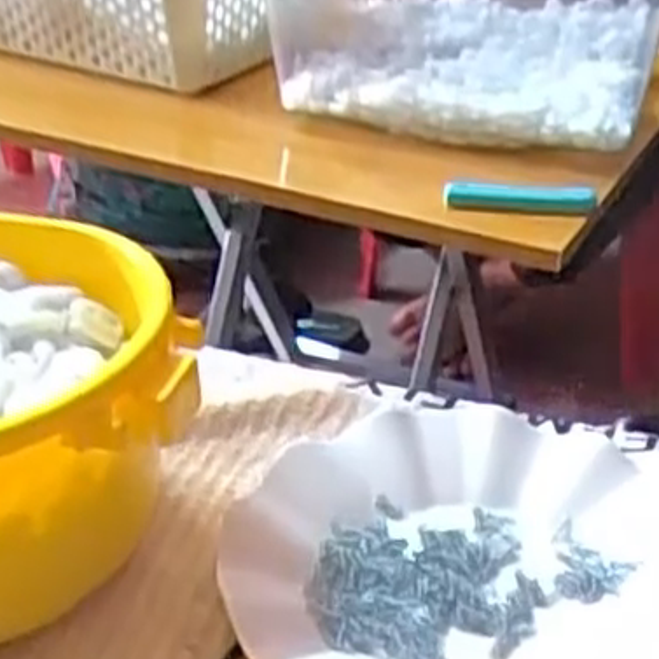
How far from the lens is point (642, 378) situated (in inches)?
64.46

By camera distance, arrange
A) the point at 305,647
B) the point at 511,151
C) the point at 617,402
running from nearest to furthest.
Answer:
1. the point at 305,647
2. the point at 511,151
3. the point at 617,402

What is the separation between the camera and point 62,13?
3.162 feet

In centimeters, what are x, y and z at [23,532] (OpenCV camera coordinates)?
(-9.8, 6.6, 38.2)

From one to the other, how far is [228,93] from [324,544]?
0.592 m

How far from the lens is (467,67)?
0.982 meters

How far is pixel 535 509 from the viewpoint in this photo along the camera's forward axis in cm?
47.8

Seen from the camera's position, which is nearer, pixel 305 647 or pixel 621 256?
pixel 305 647

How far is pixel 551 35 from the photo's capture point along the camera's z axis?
1.024 m

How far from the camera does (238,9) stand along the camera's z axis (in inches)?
36.64

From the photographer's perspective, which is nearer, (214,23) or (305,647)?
(305,647)

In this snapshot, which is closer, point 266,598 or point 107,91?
point 266,598

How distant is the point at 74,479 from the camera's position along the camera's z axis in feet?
1.280

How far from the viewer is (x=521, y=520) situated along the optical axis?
1.558 feet

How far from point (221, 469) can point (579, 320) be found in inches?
44.25

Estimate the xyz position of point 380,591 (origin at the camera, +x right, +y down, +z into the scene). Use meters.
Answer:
(0.019, 0.098, 0.431)

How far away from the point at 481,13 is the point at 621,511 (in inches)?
26.07

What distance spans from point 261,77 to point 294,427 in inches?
19.87

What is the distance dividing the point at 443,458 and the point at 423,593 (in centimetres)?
8.3

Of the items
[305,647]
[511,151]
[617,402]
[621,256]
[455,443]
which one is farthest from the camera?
[617,402]

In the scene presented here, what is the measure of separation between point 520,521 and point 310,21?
2.248 ft

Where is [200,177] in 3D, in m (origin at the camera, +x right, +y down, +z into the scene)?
(-0.087, -0.102, 0.837)

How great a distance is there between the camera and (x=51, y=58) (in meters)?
1.007
